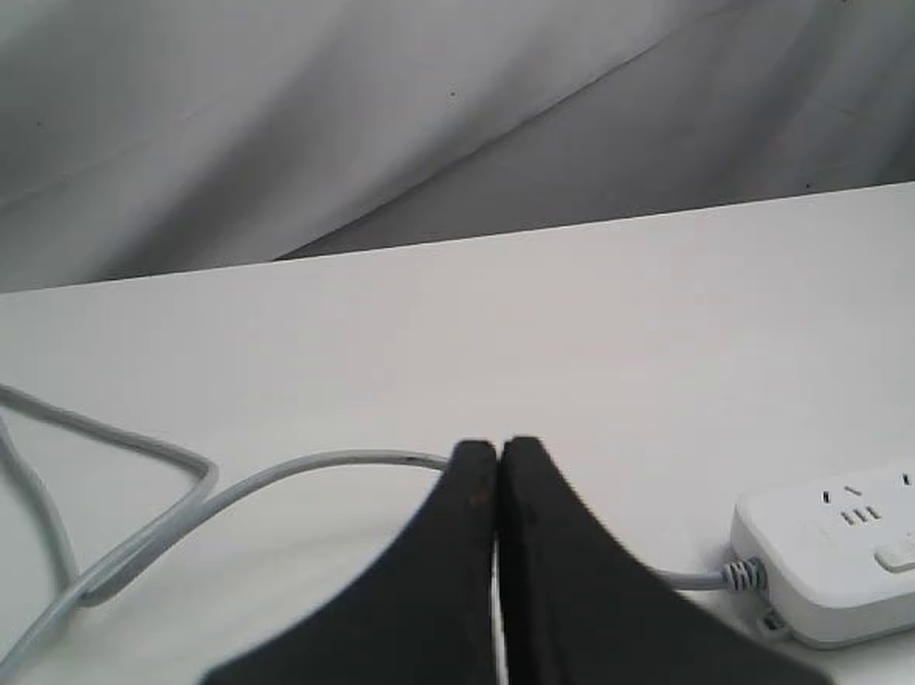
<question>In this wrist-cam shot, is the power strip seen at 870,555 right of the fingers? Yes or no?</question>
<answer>Yes.</answer>
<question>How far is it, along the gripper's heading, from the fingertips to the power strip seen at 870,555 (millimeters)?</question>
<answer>Around 162 millimeters.</answer>
